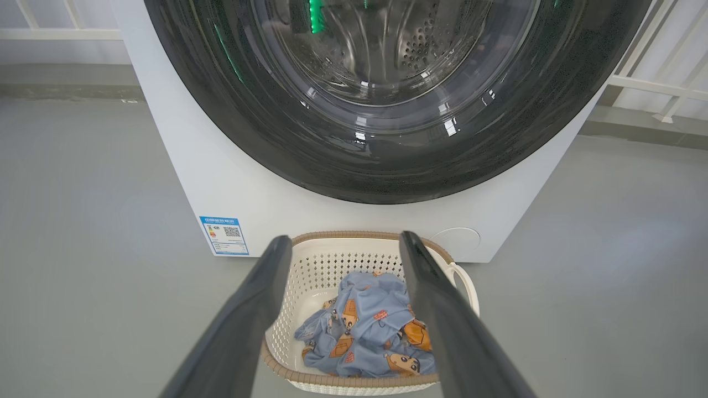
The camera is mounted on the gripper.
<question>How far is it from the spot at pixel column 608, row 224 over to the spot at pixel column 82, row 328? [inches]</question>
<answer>44.4 inches</answer>
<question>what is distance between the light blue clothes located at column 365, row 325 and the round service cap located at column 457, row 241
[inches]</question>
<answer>9.6 inches</answer>
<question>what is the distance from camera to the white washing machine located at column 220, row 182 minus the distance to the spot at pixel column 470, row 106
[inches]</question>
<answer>2.7 inches</answer>
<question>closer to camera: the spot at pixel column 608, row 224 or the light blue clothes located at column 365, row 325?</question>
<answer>the light blue clothes located at column 365, row 325</answer>
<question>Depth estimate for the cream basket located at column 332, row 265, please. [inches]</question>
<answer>18.8 inches</answer>
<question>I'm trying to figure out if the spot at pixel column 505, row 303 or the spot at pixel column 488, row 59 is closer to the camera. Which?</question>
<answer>the spot at pixel column 488, row 59</answer>
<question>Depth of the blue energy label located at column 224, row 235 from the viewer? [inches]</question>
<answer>18.7 inches</answer>
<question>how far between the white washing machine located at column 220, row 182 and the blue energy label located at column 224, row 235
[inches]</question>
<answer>4.8 inches</answer>
